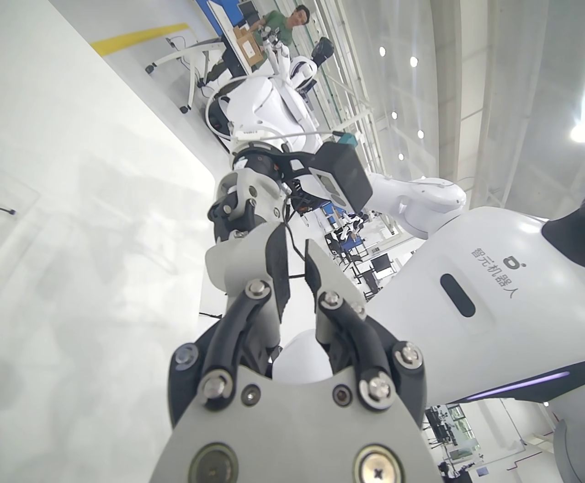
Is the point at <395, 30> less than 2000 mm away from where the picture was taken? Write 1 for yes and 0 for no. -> 0
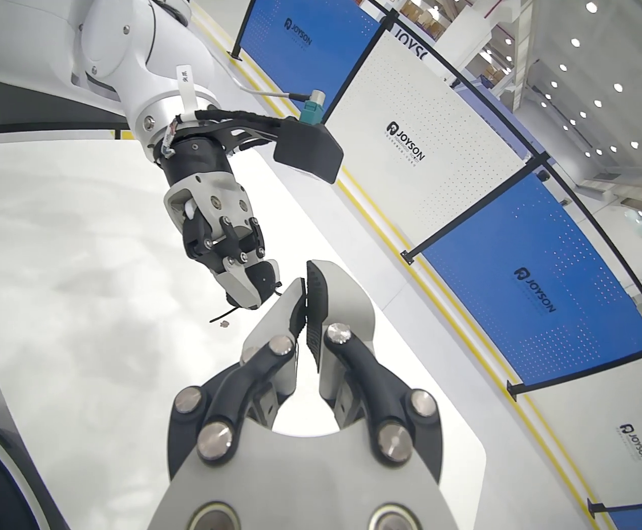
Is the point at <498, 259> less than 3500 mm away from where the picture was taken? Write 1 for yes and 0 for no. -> 1
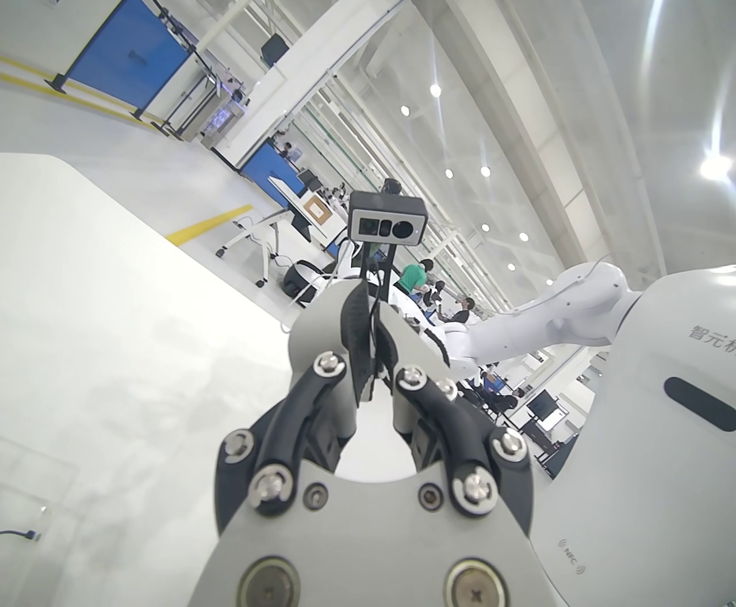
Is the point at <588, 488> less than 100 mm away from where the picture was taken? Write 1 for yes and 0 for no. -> 0
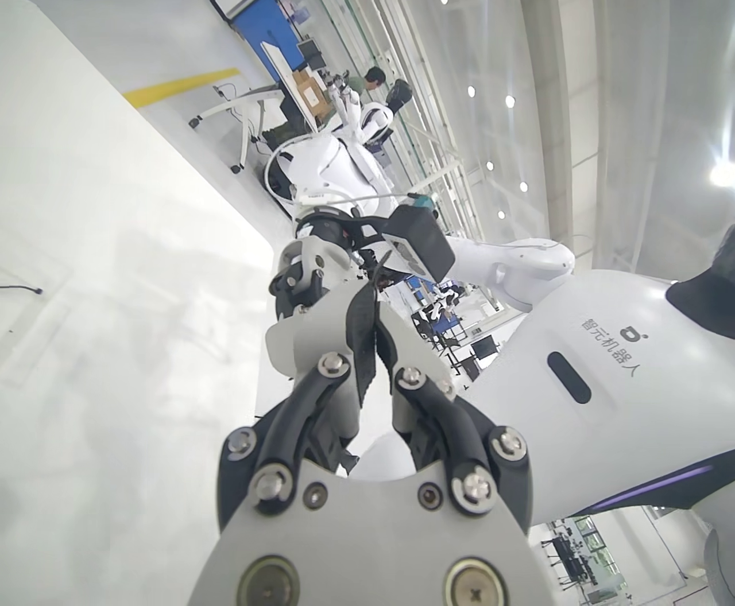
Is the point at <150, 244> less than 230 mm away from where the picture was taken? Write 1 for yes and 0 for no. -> 0
